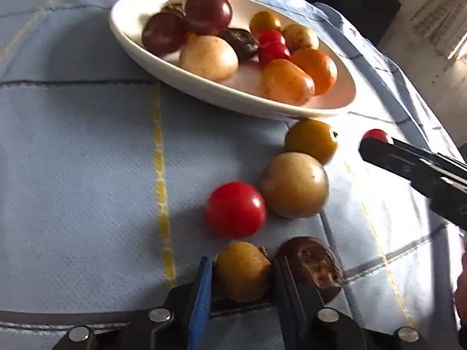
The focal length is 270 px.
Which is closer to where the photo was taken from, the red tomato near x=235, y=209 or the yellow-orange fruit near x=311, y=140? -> The red tomato
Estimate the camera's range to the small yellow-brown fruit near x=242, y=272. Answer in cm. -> About 12cm
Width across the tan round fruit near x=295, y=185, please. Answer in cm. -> About 4cm
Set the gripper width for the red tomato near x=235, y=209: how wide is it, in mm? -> About 31mm
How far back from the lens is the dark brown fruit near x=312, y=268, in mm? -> About 132mm
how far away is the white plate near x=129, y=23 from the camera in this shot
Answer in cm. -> About 19cm
